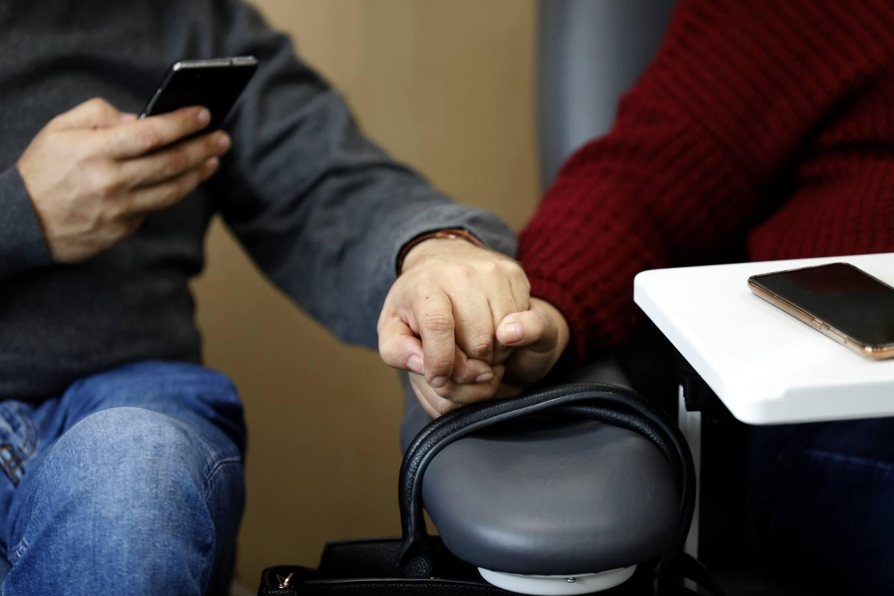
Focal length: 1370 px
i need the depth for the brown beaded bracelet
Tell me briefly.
About 42.1 in.

